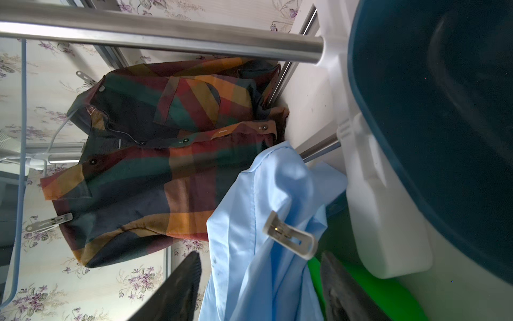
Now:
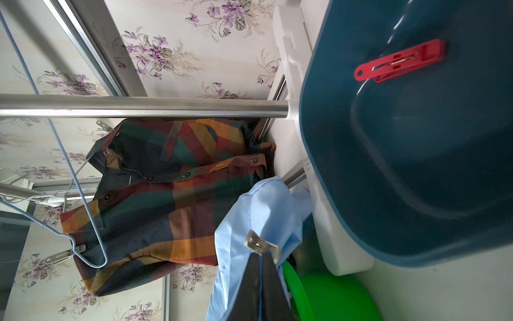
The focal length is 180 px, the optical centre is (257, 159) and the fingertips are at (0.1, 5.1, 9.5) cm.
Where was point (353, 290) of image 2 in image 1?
[399, 295]
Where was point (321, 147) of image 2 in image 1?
[382, 97]
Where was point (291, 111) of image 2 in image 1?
[326, 52]
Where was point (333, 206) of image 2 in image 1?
[410, 184]
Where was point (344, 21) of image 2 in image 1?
out of view
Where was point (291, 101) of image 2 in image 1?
[327, 37]
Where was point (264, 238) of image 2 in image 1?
[283, 221]
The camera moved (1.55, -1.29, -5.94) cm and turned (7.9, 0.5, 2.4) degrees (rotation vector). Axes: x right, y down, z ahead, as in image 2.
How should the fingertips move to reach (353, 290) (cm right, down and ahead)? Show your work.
Same point in image 1: (399, 295)
Lens distortion: small
With the camera's turn undone = (399, 295) rotated by (-7.9, -0.5, -2.4) degrees = (421, 330)
Disparity in x = 421 - 353 = 68 px
Pixels from centre = 421 - 257 = 164 px
Depth = (focal length * move right - pixels from centre * move ahead) / disparity = (180 * 1.55 - 164 * (-5.94)) / 68 = (279 - (-974.16)) / 68 = 1253.16 / 68 = 18.4 cm
Right of the camera: about 9.8 cm
Down from the camera: about 12.5 cm
From the fingertips = (right, down, depth) - fingertips = (9.8, 12.5, 18.4) - (0.1, 5.1, 9.5) = (9.7, 7.4, 8.9) cm
If I closed now, would that point be between the fingertips? no
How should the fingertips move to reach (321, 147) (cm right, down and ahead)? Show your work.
Same point in image 1: (382, 97)
Lens distortion: small
With the camera's turn undone = (382, 97) rotated by (-7.9, -0.5, -2.4) degrees = (373, 119)
Disparity in x = 373 - 321 = 52 px
Pixels from centre = 373 - 257 = 116 px
Depth = (focal length * move right - pixels from centre * move ahead) / disparity = (180 * 1.55 - 116 * (-5.94)) / 52 = (279 - (-689.04)) / 52 = 968.04 / 52 = 18.6 cm
Right of the camera = (x - centre x) * depth / focal length = (321 - 257) * 18.6 / 180 = 6.6 cm
Down from the camera = (y - centre y) * depth / focal length = (147 - 159) * 18.6 / 180 = -1.2 cm
From the fingertips = (right, down, depth) - fingertips = (6.6, -1.2, 18.6) - (0.1, 5.1, 9.5) = (6.5, -6.3, 9.1) cm
If I closed now, would that point be between the fingertips? no
